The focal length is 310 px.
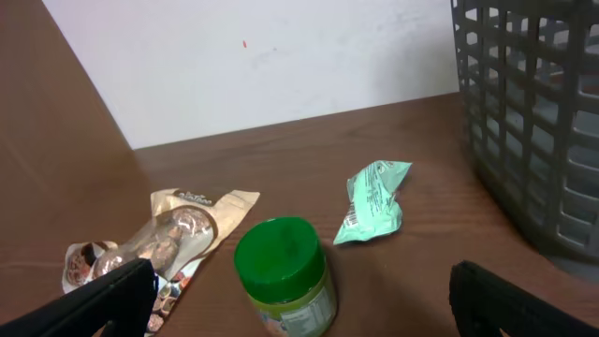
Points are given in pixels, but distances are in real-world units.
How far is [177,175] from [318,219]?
0.321 meters

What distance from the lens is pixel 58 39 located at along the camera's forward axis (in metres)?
0.583

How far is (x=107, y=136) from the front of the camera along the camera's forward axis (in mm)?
669

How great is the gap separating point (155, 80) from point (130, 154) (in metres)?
0.198

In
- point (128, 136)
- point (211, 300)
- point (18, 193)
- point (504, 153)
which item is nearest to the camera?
point (504, 153)

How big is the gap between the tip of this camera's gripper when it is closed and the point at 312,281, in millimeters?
129

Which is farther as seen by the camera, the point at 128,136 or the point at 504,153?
the point at 128,136

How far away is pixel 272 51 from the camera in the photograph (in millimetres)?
569

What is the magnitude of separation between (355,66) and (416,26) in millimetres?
121

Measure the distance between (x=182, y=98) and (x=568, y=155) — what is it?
0.637m

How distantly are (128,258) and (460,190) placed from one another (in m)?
0.387

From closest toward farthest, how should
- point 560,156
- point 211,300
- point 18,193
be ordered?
point 560,156 → point 211,300 → point 18,193

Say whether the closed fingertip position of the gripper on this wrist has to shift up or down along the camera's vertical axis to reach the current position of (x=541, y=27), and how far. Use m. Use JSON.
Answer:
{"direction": "up", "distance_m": 0.120}

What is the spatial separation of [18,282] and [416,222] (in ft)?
1.713

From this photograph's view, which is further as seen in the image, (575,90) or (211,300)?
(211,300)

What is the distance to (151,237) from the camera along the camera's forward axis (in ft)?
1.207

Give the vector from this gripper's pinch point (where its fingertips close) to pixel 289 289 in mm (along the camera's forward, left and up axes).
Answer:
(113, 7, -49)

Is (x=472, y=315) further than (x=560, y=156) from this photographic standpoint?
No

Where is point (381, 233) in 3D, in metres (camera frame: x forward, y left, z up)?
(0.290, -0.076, -0.061)

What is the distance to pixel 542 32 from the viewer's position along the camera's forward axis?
18.2 cm

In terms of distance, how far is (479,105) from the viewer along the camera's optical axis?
0.969 ft

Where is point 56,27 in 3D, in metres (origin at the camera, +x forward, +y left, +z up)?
(0.581, 0.473, 0.274)

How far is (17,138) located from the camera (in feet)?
1.640

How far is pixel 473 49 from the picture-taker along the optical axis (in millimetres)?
279

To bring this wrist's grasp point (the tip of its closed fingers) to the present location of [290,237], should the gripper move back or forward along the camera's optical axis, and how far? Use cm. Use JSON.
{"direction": "forward", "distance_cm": 13.9}

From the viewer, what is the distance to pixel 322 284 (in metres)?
0.227

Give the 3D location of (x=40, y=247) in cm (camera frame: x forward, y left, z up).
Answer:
(46.8, 40.6, -12.2)
